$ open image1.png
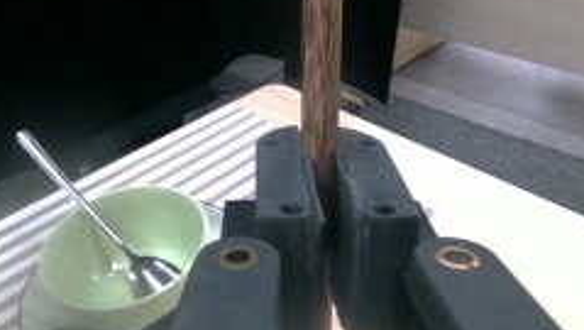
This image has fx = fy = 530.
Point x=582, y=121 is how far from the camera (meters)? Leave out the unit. 1.70
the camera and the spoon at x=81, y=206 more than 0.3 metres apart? yes
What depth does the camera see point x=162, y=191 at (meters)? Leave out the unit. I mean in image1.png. 0.42
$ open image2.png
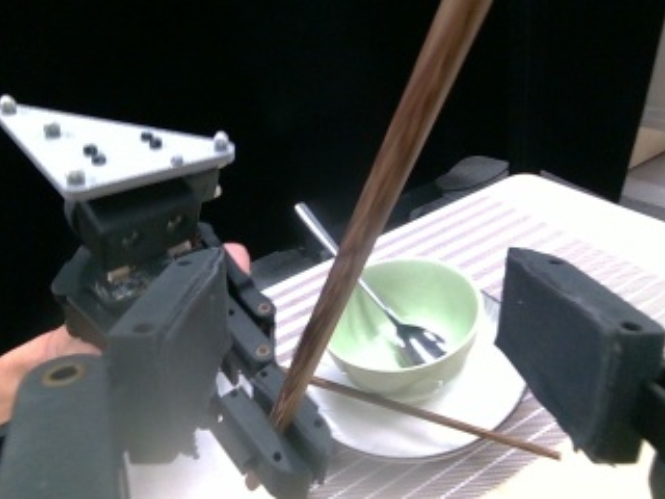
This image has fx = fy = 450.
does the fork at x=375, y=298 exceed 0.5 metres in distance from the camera no
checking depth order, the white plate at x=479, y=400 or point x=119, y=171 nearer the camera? point x=119, y=171
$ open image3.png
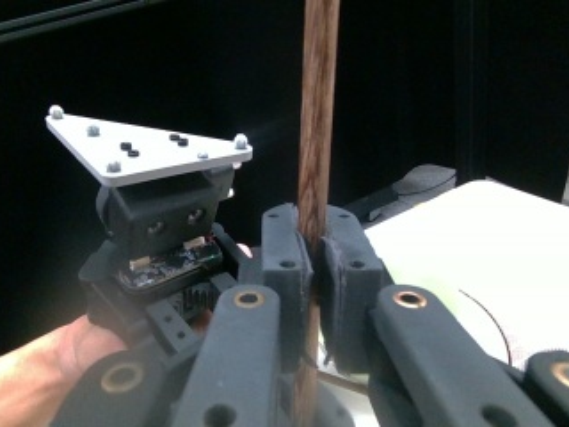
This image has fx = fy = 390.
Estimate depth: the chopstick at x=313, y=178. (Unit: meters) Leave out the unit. 0.09
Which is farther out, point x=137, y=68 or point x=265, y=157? point x=265, y=157
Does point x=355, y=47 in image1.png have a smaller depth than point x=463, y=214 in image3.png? no
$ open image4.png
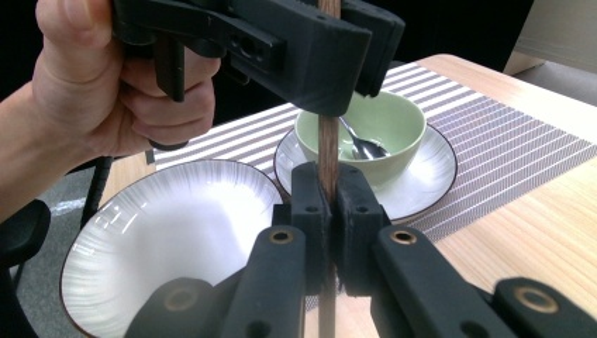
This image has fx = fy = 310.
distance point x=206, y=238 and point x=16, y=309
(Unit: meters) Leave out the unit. 0.26
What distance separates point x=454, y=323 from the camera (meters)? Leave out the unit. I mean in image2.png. 0.36
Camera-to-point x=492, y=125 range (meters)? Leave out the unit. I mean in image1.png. 1.75
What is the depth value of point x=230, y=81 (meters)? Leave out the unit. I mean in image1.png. 1.84
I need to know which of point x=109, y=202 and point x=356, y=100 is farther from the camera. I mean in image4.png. point x=356, y=100
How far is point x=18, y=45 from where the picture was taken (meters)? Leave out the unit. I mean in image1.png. 1.24
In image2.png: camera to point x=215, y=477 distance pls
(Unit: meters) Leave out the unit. 0.32
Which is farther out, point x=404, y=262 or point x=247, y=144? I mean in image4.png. point x=247, y=144
